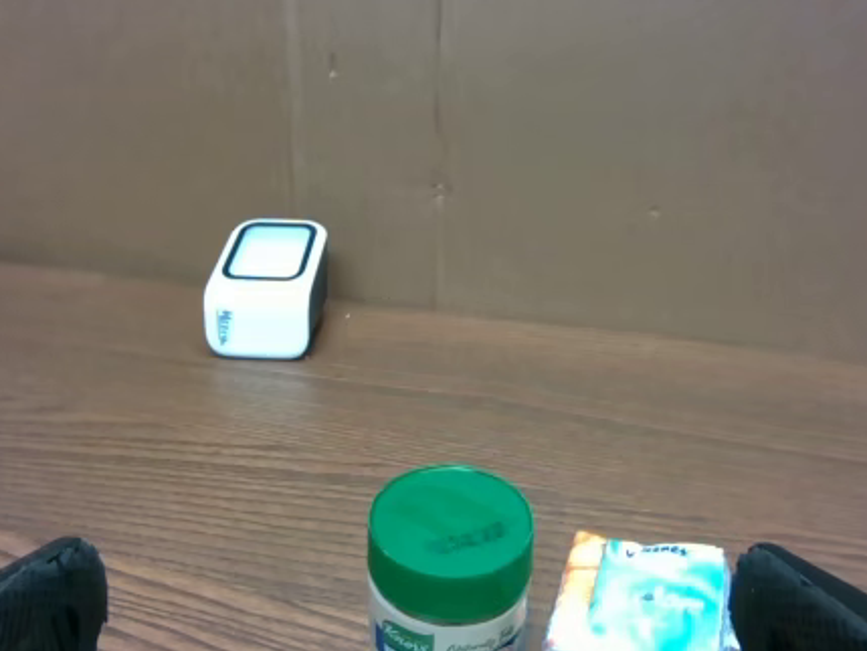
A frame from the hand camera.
how much do we shift the wrist sideways to center the fingers on the green lid
right: 11 millimeters
How far forward along the gripper's axis does the green lid sit relative to the gripper's fingertips?
128 millimeters
